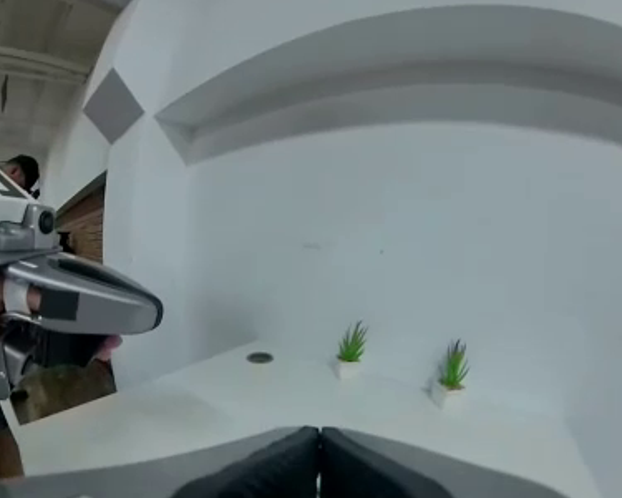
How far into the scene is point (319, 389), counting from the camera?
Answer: About 0.456 m.
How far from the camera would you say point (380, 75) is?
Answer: Maybe 0.561 m.
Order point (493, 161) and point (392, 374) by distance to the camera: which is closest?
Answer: Point (493, 161), by the look of it.
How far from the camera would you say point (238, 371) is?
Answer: That's 0.510 m.
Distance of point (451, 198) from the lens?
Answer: The camera is 0.472 m from point (451, 198).
